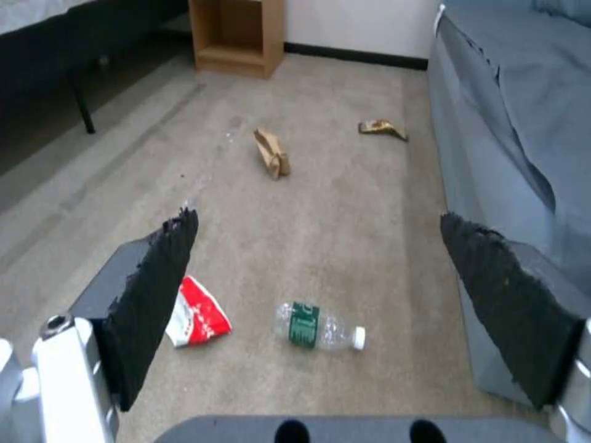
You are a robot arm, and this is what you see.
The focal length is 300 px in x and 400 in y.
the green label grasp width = 53mm
